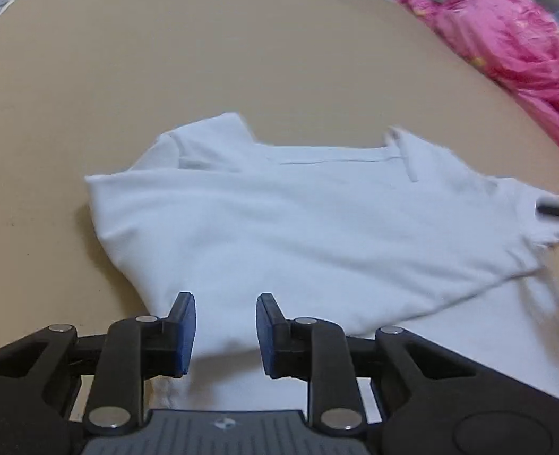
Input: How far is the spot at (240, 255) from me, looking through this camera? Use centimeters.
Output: It's about 24.1 centimeters away.
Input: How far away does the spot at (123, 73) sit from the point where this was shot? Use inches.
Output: Around 15.0 inches.
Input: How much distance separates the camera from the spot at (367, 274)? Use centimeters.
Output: 29.0 centimeters or so.
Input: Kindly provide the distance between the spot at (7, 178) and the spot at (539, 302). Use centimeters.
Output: Around 53.0 centimeters, point to point.
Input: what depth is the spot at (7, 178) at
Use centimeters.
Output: The depth is 24.0 centimeters.
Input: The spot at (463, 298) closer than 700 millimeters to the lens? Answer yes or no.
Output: yes
